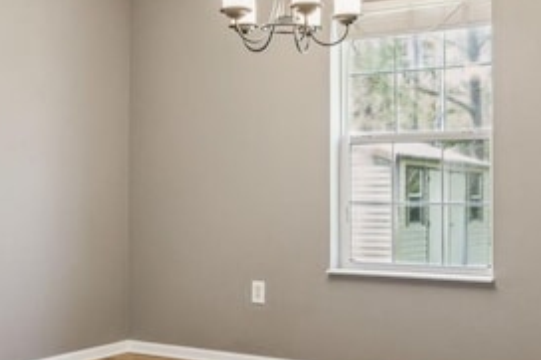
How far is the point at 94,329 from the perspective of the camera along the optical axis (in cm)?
452

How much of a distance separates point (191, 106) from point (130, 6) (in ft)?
2.63

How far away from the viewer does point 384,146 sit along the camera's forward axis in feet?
13.6

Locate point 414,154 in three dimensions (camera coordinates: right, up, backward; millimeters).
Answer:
(765, 135, -4065)

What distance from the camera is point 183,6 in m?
4.66

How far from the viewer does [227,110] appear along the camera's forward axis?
449 cm

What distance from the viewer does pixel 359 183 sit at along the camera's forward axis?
4218 millimetres

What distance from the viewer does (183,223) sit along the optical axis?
15.2 feet

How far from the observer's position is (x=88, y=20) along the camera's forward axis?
4.53m

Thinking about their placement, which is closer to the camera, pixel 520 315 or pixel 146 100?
pixel 520 315

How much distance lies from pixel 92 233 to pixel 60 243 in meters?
0.26

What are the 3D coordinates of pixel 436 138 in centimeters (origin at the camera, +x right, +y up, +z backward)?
(87, 22, -399)

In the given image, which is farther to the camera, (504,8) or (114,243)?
(114,243)

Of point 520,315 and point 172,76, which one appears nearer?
point 520,315

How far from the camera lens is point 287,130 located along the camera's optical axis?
14.1 ft

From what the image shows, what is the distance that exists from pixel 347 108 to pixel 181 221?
3.99 ft

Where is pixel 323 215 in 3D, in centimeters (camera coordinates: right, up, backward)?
(29, -20, -419)

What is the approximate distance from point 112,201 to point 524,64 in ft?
8.22

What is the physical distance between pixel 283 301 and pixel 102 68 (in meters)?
1.77

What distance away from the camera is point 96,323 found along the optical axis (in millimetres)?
4538

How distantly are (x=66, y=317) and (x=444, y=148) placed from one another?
2.31 metres
